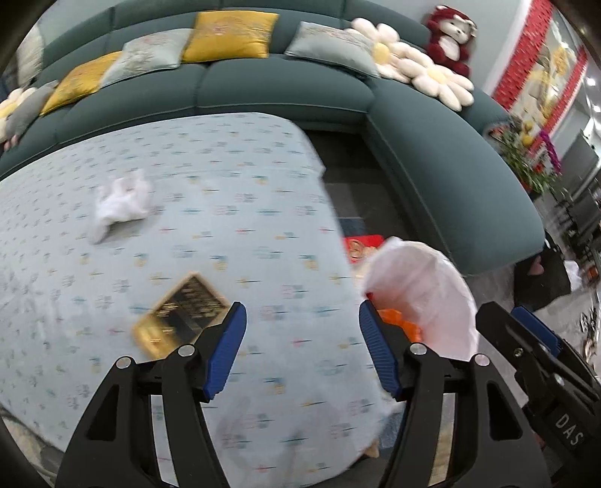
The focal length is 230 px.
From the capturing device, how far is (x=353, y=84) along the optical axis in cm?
77.4

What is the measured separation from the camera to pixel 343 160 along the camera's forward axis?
1090 millimetres

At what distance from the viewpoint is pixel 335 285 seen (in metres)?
0.242

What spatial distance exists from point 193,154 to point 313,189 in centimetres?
20.0

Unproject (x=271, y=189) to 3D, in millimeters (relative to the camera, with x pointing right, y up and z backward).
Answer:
(-40, 73, -301)

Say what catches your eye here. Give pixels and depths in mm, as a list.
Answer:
- table (233, 210): 272 mm
- glossy gold-and-black packet (180, 319): 183 mm
- crumpled soft white tissue (120, 205): 211 mm

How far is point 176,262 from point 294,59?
3.315 ft

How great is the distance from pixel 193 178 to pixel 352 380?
0.316m

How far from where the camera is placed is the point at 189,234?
0.244 meters

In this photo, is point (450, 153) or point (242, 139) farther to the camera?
point (450, 153)

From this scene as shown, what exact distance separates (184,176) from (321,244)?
0.214 m

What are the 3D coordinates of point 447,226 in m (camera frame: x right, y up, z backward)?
(0.376, 0.044, -0.508)

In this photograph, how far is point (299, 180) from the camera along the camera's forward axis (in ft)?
1.046

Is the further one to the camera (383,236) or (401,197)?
(383,236)

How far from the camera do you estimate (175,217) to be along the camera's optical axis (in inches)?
9.93

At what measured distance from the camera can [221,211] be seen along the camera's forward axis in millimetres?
269

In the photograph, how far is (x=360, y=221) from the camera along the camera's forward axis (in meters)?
0.894

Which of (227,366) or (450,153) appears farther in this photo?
(450,153)
